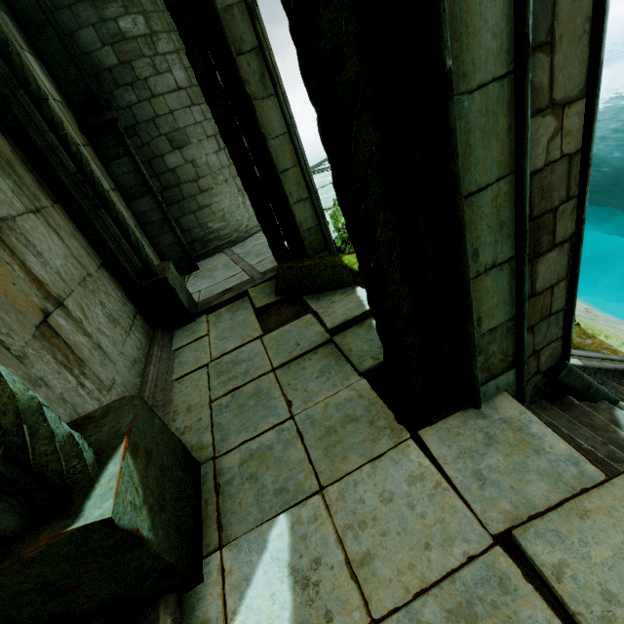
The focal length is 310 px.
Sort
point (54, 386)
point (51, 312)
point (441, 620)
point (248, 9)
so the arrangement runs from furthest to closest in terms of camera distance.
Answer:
point (248, 9)
point (51, 312)
point (54, 386)
point (441, 620)

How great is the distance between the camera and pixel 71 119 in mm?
6680

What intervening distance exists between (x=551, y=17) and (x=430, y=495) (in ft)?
8.85

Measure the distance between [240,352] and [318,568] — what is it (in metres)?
2.72

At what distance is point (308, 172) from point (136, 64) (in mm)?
5676

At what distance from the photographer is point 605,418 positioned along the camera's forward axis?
2955mm

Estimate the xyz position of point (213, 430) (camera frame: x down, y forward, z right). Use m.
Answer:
(1.21, 3.20, -1.01)

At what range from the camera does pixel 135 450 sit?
2023 millimetres

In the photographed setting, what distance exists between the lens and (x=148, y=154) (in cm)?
804

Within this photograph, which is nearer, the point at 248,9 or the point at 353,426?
the point at 353,426

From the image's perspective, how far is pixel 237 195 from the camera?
939cm

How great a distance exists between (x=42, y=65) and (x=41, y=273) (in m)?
6.49

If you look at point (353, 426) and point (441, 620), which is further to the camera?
point (353, 426)

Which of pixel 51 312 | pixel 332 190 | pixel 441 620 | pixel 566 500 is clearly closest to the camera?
pixel 441 620

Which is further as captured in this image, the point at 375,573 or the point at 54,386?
the point at 54,386

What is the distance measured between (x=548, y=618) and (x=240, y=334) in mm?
3943

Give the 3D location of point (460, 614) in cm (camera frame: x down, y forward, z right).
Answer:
(150, 154, 74)

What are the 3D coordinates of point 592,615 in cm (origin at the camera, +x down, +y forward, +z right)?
(136, 140, 126)

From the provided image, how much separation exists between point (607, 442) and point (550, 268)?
5.42 feet

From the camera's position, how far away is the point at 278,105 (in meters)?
4.64

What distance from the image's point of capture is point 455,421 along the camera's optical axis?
2.43m

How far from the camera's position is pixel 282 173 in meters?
5.03

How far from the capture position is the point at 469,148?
156 cm
